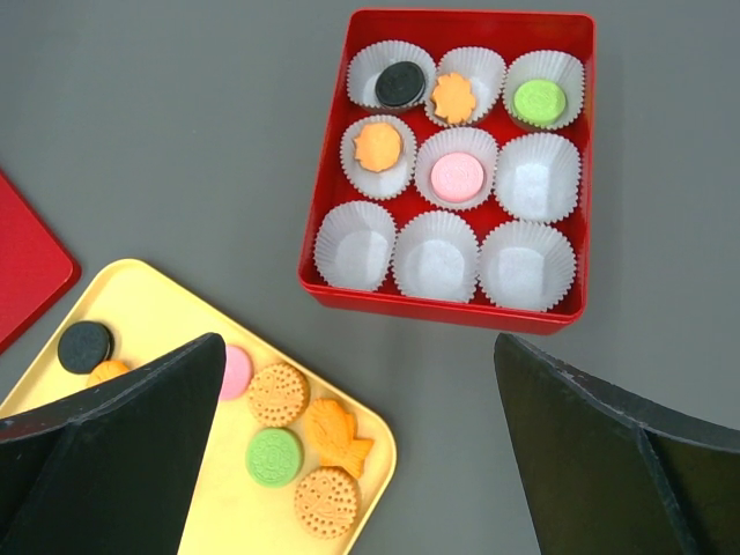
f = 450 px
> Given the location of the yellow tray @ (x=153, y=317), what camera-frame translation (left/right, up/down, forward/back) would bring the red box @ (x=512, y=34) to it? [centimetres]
left: 31.3, down: 24.5, forward: 0.8
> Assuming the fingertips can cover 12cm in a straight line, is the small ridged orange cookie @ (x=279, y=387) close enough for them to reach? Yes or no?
No.
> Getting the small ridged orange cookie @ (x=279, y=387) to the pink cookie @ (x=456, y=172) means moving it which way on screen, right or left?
right
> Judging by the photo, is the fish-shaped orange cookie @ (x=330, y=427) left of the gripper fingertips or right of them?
left
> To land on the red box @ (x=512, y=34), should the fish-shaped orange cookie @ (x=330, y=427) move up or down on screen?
up
